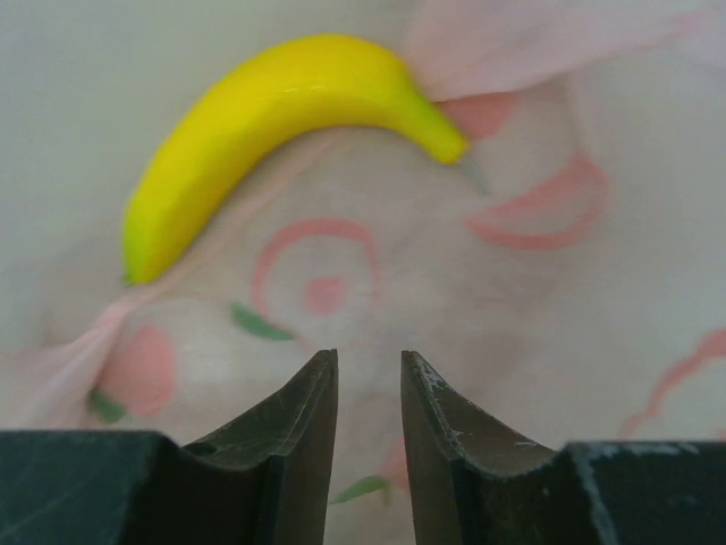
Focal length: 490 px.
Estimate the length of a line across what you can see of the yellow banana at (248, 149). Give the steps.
Real size ≈ 12.8 cm
Edge pixels: (133, 194), (415, 84)
Size in pixels = √((415 − 133)² + (194 − 84)²) = 303 px
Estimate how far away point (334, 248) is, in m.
0.217
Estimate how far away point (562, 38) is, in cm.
19.8
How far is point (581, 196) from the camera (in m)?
0.192
